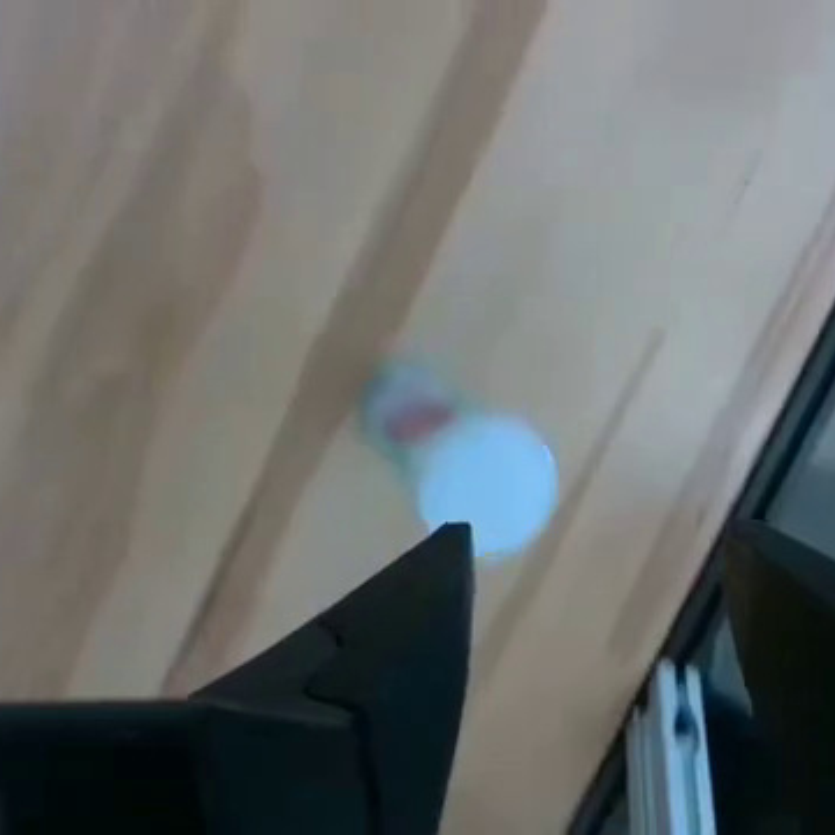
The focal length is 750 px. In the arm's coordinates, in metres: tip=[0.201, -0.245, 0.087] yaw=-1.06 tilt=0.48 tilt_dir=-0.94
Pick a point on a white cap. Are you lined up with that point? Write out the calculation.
White cap: pixel (488, 467)
Spot straight below the gripper: (501, 482)
Error right in the image ≈ -0.002 m
Error up in the image ≈ 0.003 m
Image right, in the arm's axes = (cos(yaw), sin(yaw)) = (cos(-1.06), sin(-1.06)) = (0.489, -0.872)
Image up, in the arm's axes = (-sin(yaw), cos(yaw)) = (0.872, 0.489)
Move = error right * image right + error up * image up = -0.002 * (0.489, -0.872) + 0.003 * (0.872, 0.489) = (0.002, 0.003) m
New position = tip + move = (0.201, -0.245) + (0.002, 0.003) = (0.203, -0.242) m
Length of the move = sqrt(0.002^2 + 0.003^2) = 0.004 m
Lined up (within 0.02 m)? 0.004 < 0.02, so yes
